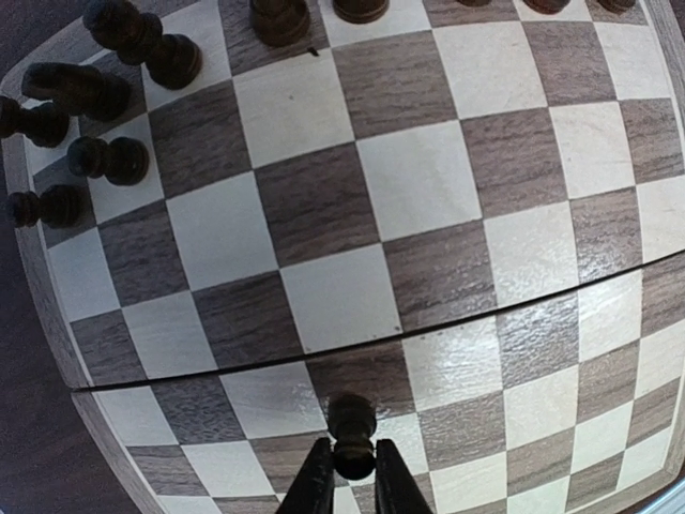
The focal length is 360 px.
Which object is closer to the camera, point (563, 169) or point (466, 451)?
point (563, 169)

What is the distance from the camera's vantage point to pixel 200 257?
0.342 feet

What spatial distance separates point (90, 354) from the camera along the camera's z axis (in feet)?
0.369

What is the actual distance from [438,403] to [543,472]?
0.216 feet

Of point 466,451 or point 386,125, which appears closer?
point 386,125

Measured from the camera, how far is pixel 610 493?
0.408 ft

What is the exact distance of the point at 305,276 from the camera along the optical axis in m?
0.105

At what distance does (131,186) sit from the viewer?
10.1 centimetres

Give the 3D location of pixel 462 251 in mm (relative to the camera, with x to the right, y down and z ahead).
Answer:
(32, -5, 102)

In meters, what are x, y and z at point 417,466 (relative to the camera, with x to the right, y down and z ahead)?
(0.024, 0.073, 0.118)

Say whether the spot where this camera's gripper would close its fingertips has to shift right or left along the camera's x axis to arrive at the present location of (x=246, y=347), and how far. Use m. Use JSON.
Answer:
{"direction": "left", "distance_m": 0.035}

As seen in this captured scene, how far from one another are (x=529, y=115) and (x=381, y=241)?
0.197ft

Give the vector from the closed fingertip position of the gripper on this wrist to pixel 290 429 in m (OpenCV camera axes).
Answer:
(-0.023, 0.003, 0.022)

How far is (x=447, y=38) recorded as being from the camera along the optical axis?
0.090 metres

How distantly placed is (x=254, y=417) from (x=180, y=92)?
0.110 metres

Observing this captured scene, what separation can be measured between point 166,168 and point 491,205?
10.0 cm

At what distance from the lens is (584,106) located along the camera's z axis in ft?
0.302

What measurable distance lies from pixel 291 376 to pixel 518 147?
0.328 feet

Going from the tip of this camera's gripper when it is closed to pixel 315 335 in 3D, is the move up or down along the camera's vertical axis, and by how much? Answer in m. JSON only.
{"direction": "up", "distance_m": 0.032}

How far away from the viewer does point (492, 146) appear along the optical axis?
9.6cm

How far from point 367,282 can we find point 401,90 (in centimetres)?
5.7

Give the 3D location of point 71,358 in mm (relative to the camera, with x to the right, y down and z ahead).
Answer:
(-115, 37, 113)

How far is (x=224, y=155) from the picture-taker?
0.323 feet

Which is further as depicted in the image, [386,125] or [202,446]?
[202,446]

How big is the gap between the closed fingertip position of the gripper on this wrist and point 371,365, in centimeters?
2.8
